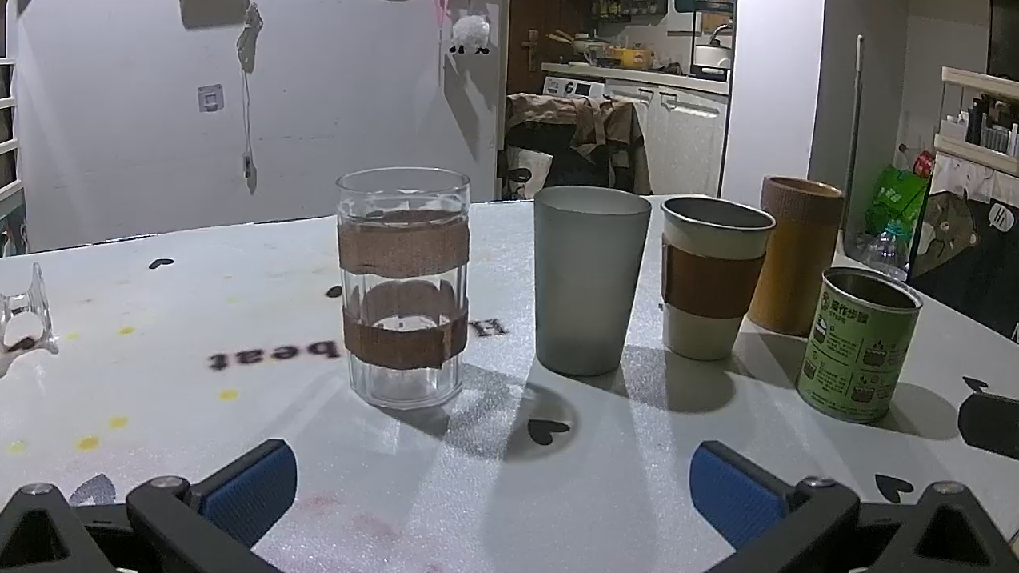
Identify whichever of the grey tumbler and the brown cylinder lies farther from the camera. brown cylinder
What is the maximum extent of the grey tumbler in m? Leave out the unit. 0.127
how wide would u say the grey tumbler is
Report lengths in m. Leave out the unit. 0.064
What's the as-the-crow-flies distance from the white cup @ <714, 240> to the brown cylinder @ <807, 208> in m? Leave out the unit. 0.115
